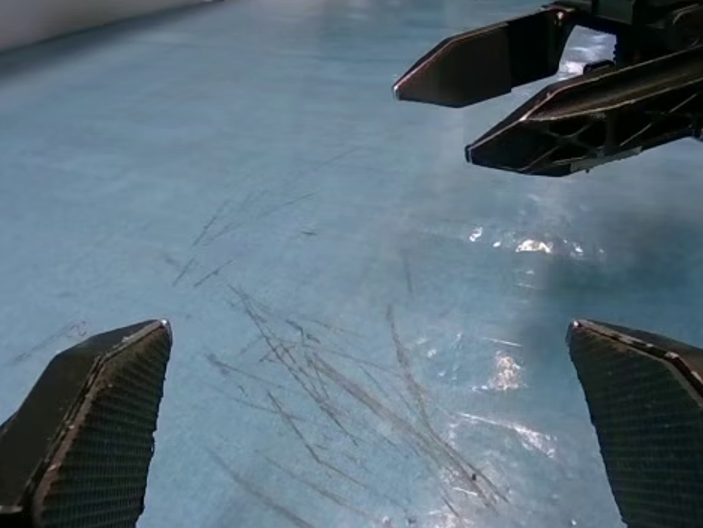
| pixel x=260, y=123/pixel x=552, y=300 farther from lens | pixel x=260, y=123 |
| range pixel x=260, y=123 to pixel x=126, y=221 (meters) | 0.146 |
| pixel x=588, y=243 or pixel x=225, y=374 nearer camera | pixel x=225, y=374 |
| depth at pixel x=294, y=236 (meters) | 0.264 |
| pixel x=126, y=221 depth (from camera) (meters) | 0.279 |
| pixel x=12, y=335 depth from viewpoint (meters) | 0.205 |
